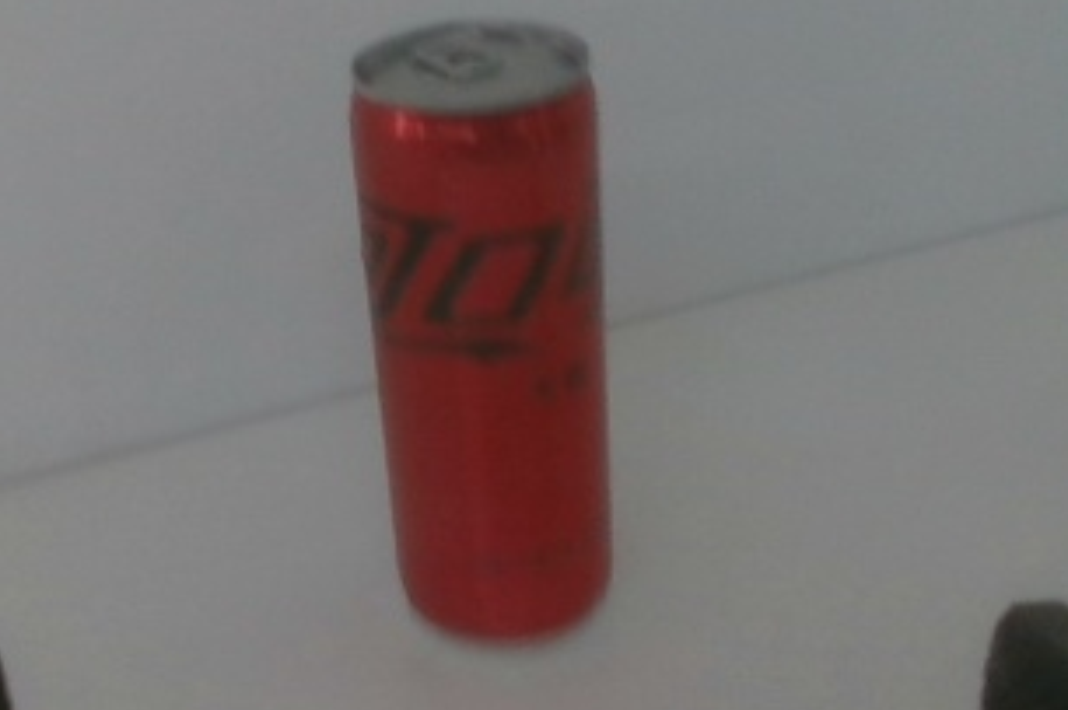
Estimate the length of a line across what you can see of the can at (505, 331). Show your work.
True size ≈ 5.1 cm
Edge pixels: (372, 336), (603, 328)
Size in pixels = √((603 − 372)² + (336 − 328)²) = 231 px
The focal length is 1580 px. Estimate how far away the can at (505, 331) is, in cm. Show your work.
Distance from the camera = focal length × true size ÷ size in pixels = 1580 × 5.1 ÷ 231 = 34.9 cm
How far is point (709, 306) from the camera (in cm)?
56.2
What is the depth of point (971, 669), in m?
0.387
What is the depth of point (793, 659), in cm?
39.4
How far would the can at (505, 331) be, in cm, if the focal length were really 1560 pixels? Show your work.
Distance from the camera = focal length × true size ÷ size in pixels = 1560 × 5.1 ÷ 231 = 34.4 cm
